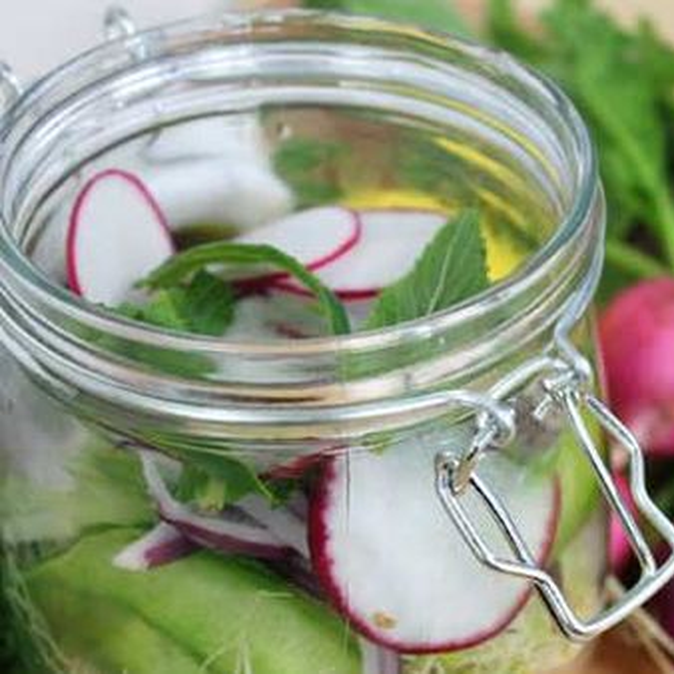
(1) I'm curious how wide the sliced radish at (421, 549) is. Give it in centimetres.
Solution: 3.9 centimetres
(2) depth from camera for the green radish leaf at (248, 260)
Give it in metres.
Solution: 0.441 metres
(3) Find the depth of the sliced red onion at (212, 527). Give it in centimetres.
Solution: 41.5 centimetres
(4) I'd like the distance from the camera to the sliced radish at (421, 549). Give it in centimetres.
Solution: 41.7 centimetres
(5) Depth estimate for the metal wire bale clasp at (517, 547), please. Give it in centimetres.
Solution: 40.0 centimetres
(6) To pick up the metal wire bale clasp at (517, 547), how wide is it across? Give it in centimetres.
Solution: 3.1 centimetres
